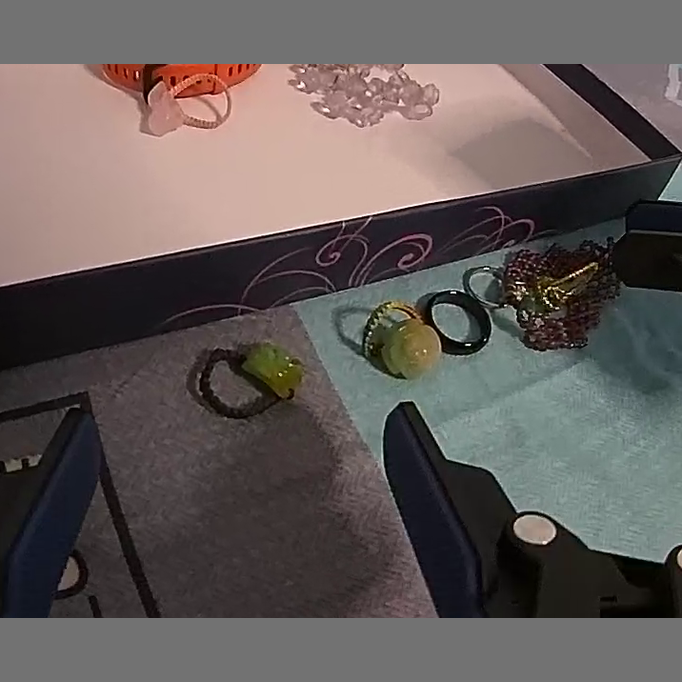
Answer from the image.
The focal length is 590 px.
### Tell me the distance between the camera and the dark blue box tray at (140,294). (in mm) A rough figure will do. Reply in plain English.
Roughly 134mm from the viewpoint.

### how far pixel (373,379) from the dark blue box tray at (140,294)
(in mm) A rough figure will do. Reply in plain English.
They're about 67mm apart.

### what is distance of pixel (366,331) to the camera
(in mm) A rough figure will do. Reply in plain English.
166mm, roughly.

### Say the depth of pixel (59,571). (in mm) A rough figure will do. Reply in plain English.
About 83mm.

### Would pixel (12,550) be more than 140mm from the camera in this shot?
no

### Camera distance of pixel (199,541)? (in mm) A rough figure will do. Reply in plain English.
It's roughly 125mm from the lens.

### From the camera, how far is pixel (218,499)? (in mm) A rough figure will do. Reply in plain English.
I'd estimate 132mm.

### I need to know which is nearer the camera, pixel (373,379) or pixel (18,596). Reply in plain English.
Pixel (18,596) is nearer.

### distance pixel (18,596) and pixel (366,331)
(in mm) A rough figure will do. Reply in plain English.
About 119mm apart.

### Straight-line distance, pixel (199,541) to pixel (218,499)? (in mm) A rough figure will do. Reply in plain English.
Straight line: 11mm.

